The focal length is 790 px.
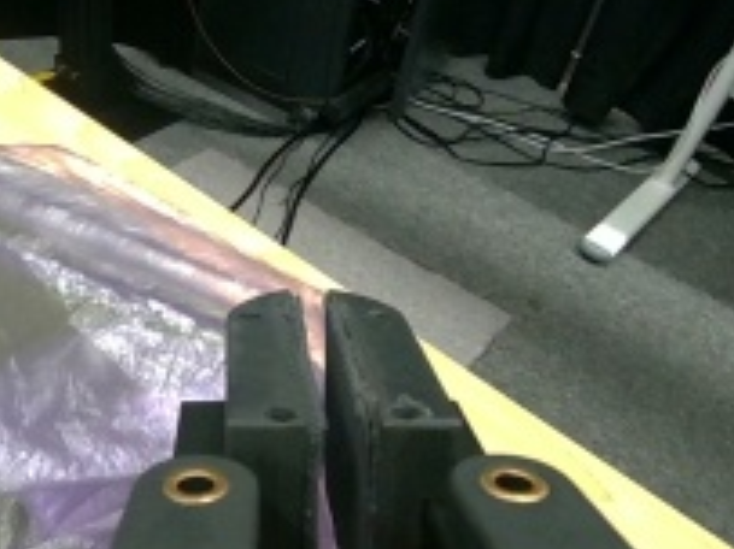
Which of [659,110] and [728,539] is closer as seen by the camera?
[728,539]

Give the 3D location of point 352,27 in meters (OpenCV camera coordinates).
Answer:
(-0.035, -0.502, 1.622)

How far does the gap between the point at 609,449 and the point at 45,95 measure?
105.3 cm

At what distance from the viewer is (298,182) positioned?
5.386 feet

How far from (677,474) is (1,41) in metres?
1.475

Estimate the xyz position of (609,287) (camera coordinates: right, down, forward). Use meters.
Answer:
(0.455, 0.026, 1.605)

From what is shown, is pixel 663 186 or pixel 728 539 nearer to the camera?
pixel 728 539

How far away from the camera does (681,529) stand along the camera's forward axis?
0.390 meters

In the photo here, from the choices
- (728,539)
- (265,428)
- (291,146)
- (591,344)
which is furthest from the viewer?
(291,146)

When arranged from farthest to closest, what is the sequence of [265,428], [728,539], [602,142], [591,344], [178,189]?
[602,142]
[591,344]
[728,539]
[178,189]
[265,428]

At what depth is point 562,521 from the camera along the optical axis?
6.6cm

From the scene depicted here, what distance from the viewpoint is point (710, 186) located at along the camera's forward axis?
195.6cm

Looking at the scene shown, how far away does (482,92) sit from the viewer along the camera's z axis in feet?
6.776

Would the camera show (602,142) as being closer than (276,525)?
No

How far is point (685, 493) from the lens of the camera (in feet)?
4.173

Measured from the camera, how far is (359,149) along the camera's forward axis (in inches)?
70.11

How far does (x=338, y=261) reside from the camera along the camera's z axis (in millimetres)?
1493

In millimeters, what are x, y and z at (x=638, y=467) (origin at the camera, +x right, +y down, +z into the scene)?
(412, 301, 1291)

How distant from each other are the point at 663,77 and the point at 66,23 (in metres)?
1.358

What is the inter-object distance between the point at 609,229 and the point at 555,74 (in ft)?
1.971

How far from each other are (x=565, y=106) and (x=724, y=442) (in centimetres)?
98.6

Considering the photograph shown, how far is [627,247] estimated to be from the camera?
67.32 inches

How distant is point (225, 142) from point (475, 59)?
826 millimetres
